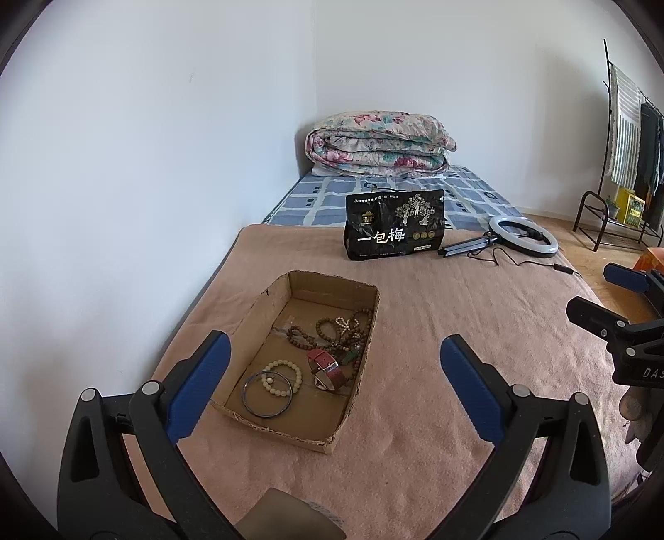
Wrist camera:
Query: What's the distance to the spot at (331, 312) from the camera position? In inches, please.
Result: 17.0
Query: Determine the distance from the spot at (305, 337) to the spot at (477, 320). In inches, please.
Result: 11.9
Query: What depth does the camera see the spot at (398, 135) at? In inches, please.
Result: 41.8
